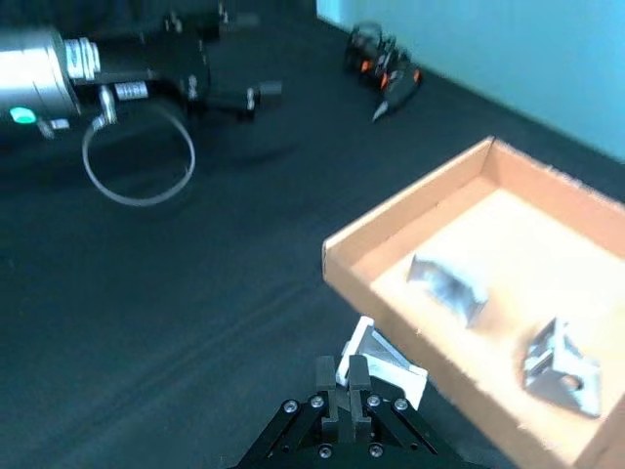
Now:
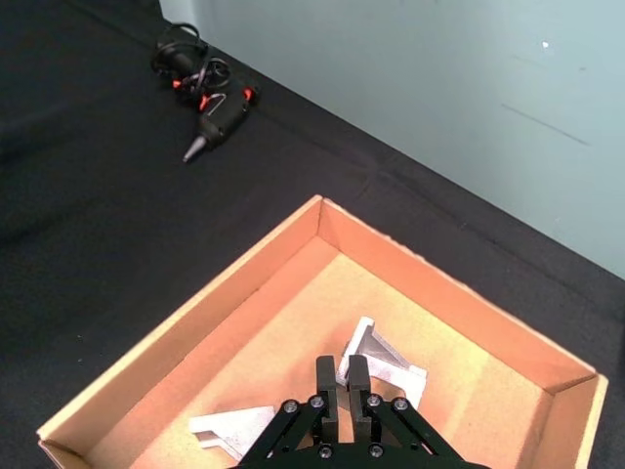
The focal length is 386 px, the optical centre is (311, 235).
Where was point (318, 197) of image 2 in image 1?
[490, 138]
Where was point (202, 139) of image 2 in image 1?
[385, 104]
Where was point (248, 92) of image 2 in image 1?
[417, 74]
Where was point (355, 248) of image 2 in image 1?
[515, 182]
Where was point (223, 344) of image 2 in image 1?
[416, 233]
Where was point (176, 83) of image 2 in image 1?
[364, 67]
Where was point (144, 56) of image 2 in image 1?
[328, 51]
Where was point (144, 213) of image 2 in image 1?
[346, 151]
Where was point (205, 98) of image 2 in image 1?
[386, 77]
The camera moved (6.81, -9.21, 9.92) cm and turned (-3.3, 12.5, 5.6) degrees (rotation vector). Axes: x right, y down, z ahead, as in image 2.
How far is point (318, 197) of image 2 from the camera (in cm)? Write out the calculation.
Same point in image 1: (490, 138)
Lens distortion: small
With the camera's turn undone = (490, 138) rotated by (3.3, -12.5, -5.6) degrees = (387, 109)
Disparity in y = 109 − 197 = -88 px
Pixels from centre = 109 − 235 = -126 px
Depth = (focal length × move down − pixels from centre × move ahead) / disparity = (386 × (-9.21) − (-126) × 9.92) / (-88) = (-3555.06 − (-1249.92)) / (-88) = -2305.14 / (-88) = 26.2 cm
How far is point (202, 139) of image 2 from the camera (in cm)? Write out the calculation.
Same point in image 1: (385, 104)
Lens distortion: small
With the camera's turn undone = (385, 104) rotated by (3.3, -12.5, -5.6) degrees = (286, 78)
Disparity in x = 286 − 202 = 84 px
Pixels from centre = 286 − 311 = -25 px
Depth = (focal length × move right − pixels from centre × move ahead) / disparity = (386 × 6.81 − (-25) × 9.92) / 84 = (2628.66 − (-248)) / 84 = 2876.66 / 84 = 34.2 cm
